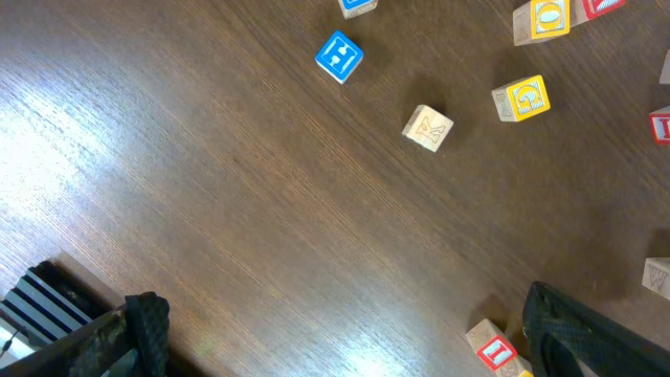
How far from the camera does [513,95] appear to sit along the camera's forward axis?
284 millimetres

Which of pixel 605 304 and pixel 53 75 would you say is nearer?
pixel 53 75

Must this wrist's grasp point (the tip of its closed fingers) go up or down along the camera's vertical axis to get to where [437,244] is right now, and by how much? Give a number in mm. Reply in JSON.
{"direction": "down", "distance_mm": 22}

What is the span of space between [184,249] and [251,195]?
0.095 metres

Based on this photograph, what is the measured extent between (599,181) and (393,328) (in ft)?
0.830

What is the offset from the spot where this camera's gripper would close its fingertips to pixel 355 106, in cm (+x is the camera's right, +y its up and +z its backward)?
(2.0, 11.2, -22.6)

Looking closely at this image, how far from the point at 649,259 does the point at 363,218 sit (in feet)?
0.953

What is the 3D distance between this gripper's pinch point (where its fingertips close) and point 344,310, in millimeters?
286

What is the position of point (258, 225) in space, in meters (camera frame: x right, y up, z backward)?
(-0.079, -0.037, -0.348)

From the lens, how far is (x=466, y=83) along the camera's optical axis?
31.4cm

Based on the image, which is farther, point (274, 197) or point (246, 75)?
point (274, 197)

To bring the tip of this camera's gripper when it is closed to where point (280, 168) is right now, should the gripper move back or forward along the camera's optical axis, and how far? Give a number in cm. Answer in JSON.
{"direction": "forward", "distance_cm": 24.0}

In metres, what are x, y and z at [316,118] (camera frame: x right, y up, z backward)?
(-0.018, 0.067, -0.325)

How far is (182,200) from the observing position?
34.6 centimetres

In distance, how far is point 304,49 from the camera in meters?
0.313

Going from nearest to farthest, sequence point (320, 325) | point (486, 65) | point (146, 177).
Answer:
1. point (486, 65)
2. point (146, 177)
3. point (320, 325)

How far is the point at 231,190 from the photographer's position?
0.342m

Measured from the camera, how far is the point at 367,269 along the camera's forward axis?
354 millimetres

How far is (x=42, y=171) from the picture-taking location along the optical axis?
34.5 cm

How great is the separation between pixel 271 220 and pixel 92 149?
193 millimetres

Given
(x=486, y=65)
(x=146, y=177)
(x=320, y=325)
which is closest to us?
(x=486, y=65)

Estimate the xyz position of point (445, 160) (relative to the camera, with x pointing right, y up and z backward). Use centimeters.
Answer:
(10.6, 2.8, -32.8)

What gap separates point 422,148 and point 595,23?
18.5cm

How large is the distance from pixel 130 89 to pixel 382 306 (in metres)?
0.334

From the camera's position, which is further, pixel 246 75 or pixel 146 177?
pixel 146 177

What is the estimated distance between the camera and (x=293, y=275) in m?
0.358

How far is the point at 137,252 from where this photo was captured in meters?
0.360
